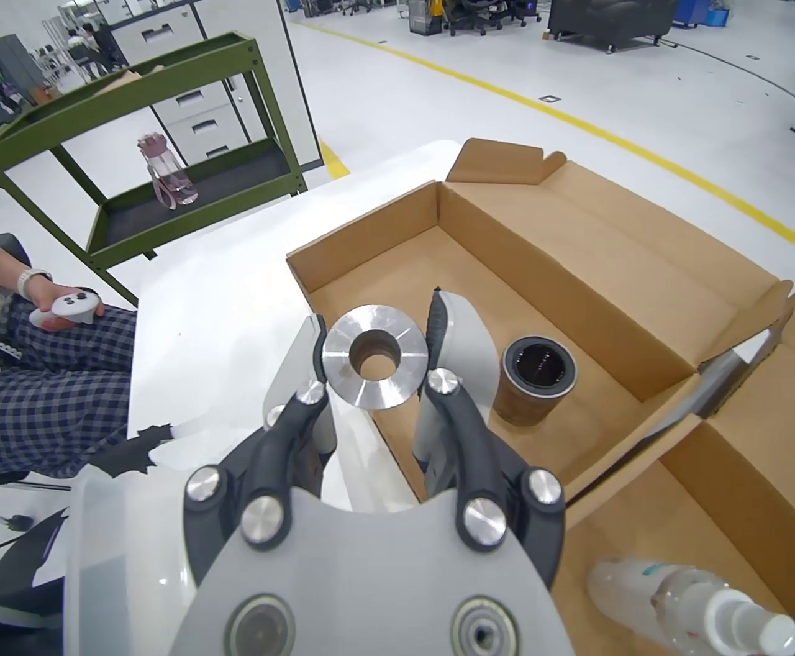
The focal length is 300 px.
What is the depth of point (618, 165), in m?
1.398
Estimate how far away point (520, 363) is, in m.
0.228
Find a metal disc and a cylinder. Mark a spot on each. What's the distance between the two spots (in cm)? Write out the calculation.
Metal disc: pixel (395, 328), depth ≈ 10.9 cm
Cylinder: pixel (539, 369), depth ≈ 23.5 cm
Gap across the image ≈ 12.8 cm
Depth gap = 23.5 - 10.9 = 12.6 cm
Total distance = √(gap across the image² + depth gap²) = √(12.8² + 12.6²) = 18.0 cm
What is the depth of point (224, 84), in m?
1.460
